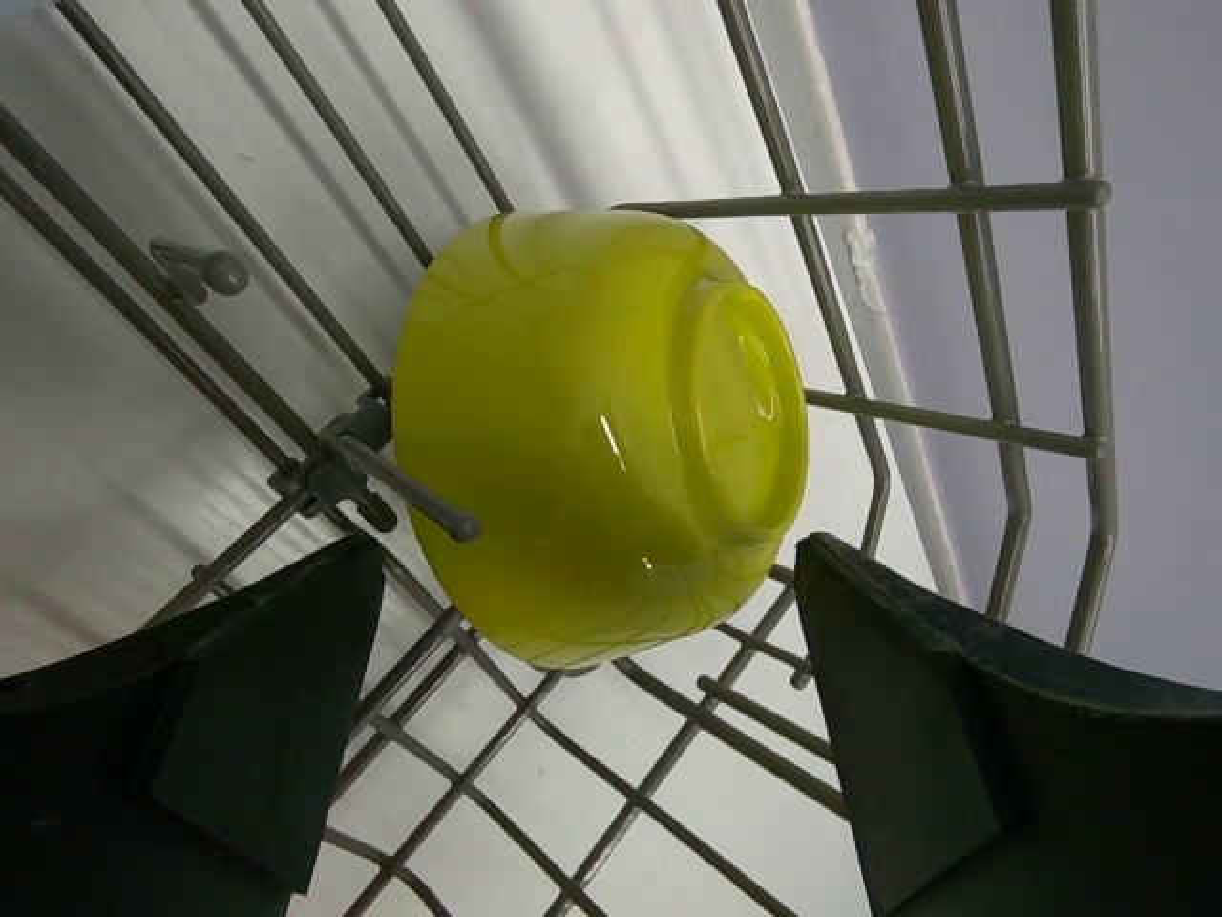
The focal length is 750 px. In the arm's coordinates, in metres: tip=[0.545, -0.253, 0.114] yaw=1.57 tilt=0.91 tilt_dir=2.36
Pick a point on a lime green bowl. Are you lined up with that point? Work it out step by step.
Lime green bowl: pixel (600, 386)
Spot straight below the gripper: (587, 550)
Error right in the image ≈ 0.000 m
Error up in the image ≈ 0.034 m
Image right, in the arm's axes = (cos(yaw), sin(yaw)) = (cos(1.57), sin(1.57)) = (0.001, 1.000)
Image up, in the arm's axes = (-sin(yaw), cos(yaw)) = (-1.000, 0.001)
Move = error right × image right + error up × image up = 0.000 × (0.001, 1.000) + 0.034 × (-1.000, 0.001) = (-0.034, 0.000) m
Goal = tip + move = (0.545, -0.253) + (-0.034, 0.000) = (0.511, -0.253) m
Distance to move = √((-0.034)² + 0.000²) = 0.034 m
Lined up (within 0.02 m)? 0.034 ≥ 0.02, so no
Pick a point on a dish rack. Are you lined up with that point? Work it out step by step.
Dish rack: pixel (176, 276)
Spot straight below the gripper: (587, 550)
Error right in the image ≈ -0.047 m
Error up in the image ≈ 0.053 m
Image right, in the arm's axes = (cos(yaw), sin(yaw)) = (cos(1.57), sin(1.57)) = (0.001, 1.000)
Image up, in the arm's axes = (-sin(yaw), cos(yaw)) = (-1.000, 0.001)
Move = error right × image right + error up × image up = -0.047 × (0.001, 1.000) + 0.053 × (-1.000, 0.001) = (-0.053, -0.047) m
Goal = tip + move = (0.545, -0.253) + (-0.053, -0.047) = (0.492, -0.300) m
Distance to move = √((-0.053)² + (-0.047)²) = 0.071 m
Lined up (within 0.02 m)? 0.071 ≥ 0.02, so no
